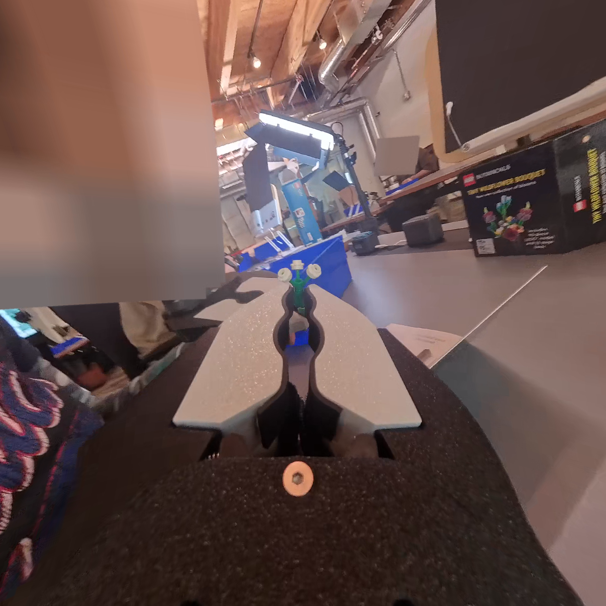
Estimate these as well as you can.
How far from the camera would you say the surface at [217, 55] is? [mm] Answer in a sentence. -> The distance between the lens and the surface at [217, 55] is 3285 mm.
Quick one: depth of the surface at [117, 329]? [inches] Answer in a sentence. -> Looking through the camera, the surface at [117, 329] is about 40.3 in away.
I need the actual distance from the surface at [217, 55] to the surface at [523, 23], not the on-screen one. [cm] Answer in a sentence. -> The actual distance between the surface at [217, 55] and the surface at [523, 23] is close to 431.1 cm.
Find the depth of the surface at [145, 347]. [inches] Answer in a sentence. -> The camera sees the surface at [145, 347] at a depth of 39.8 in.
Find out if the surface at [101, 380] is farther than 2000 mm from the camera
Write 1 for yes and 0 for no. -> 1
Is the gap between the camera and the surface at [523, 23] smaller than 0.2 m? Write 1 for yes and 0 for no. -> 0
